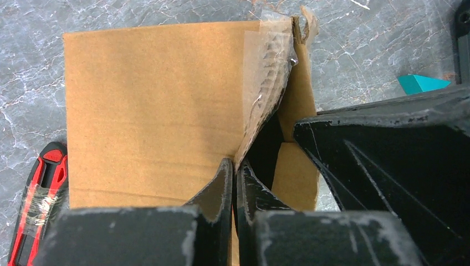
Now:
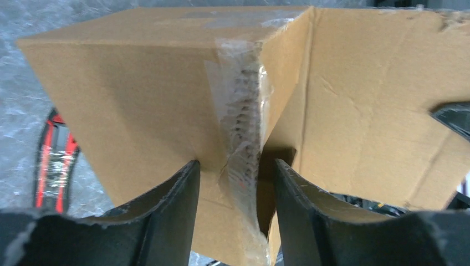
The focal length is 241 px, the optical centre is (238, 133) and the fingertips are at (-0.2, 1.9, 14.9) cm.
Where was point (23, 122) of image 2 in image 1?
[25, 155]
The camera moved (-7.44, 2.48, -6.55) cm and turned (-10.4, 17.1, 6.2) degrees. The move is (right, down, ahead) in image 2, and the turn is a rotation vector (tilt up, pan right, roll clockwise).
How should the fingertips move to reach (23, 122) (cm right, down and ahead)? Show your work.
Same point in image 1: (25, 155)
Lens distortion: small
Corrected for the turn = (25, 155) rotated by (10.4, -17.1, -6.2) degrees = (-148, 148)
Disparity in x = -148 − 23 = -171 px
Pixels from centre = -148 − 238 = -386 px
Depth = (focal length × move right − pixels from centre × move ahead) / disparity = (241 × (-7.44) − (-386) × (-6.55)) / (-171) = (-1793.04 − 2528.3) / (-171) = -4321.34 / (-171) = 25.3 cm
Right of the camera ≈ -23.0 cm
Down from the camera ≈ -1.2 cm
From the fingertips = (right, down, depth) − fingertips = (-23.0, -1.2, 25.3) − (-0.2, 1.9, 14.9) = (-22.8, -3.1, 10.4) cm
Would closing now pinch that exact spot? no
